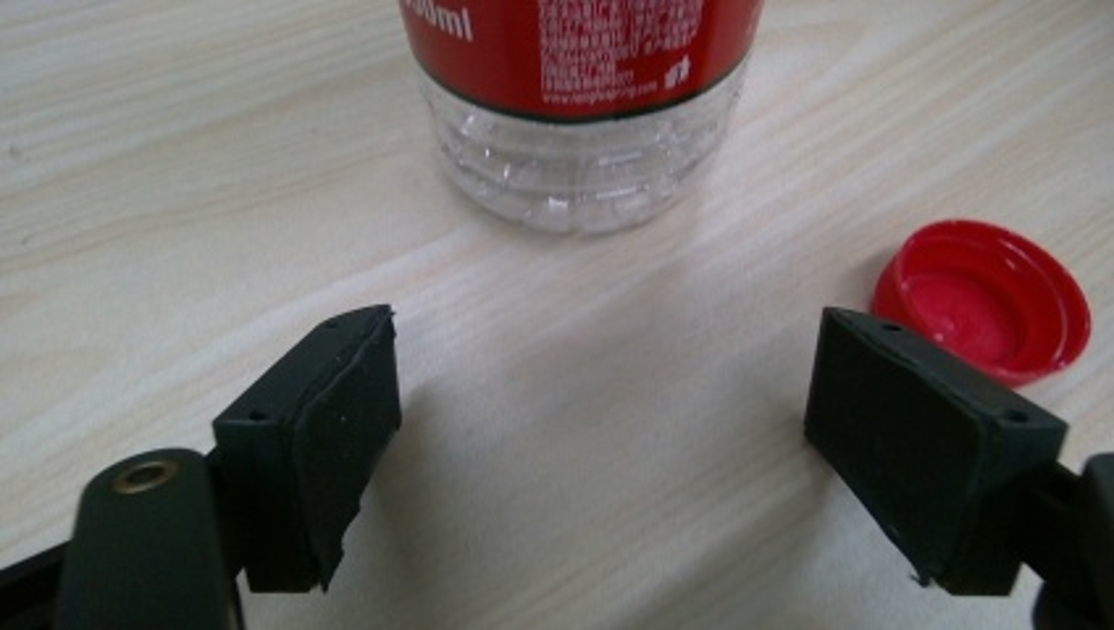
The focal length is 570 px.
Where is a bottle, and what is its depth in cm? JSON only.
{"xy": [581, 87], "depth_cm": 8.3}
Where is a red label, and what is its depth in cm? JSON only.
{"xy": [558, 59], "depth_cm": 7.9}
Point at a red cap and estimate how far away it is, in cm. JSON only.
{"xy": [976, 287], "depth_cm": 11.2}
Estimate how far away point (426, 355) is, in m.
0.109
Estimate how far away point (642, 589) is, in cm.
9.0
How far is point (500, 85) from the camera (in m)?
0.085
